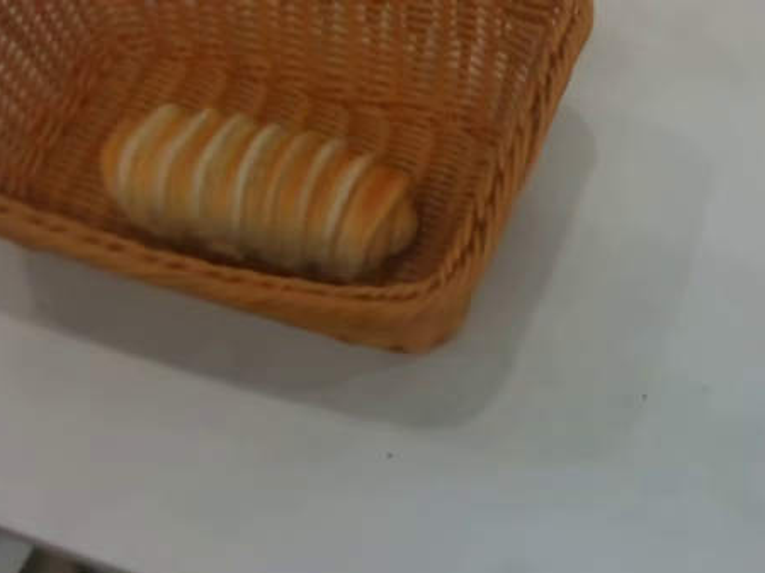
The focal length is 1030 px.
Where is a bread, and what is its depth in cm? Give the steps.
Location: (247, 187)
Edge pixels: (102, 152), (416, 229)
Size in the image = √((416 - 102)² + (229 - 152)²) = 323 px
Actual size ≈ 14.5 cm
Distance from the camera = focal length × actual size / size in the image = 1030 × 14.5 / 323 = 46.2 cm
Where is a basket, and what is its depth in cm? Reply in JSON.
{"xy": [441, 85], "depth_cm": 51.0}
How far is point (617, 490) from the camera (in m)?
0.444
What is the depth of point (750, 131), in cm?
52.9
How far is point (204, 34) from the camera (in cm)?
53.4
